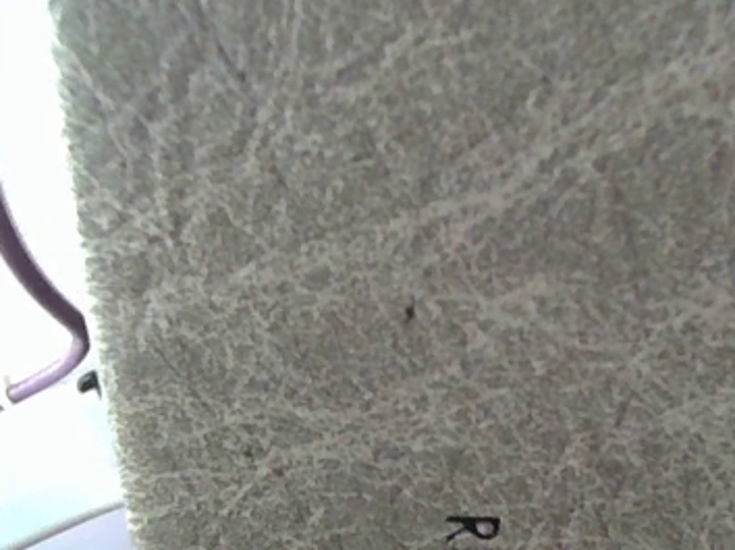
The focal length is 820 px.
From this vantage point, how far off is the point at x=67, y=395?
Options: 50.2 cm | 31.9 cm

31.9 cm

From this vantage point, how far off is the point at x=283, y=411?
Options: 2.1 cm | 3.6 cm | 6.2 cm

6.2 cm

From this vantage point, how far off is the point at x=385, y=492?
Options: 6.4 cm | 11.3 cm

6.4 cm

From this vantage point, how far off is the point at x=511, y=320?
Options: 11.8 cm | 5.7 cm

5.7 cm

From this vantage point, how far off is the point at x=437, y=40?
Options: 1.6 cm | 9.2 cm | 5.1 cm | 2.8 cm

5.1 cm

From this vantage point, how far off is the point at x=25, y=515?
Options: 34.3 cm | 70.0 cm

34.3 cm

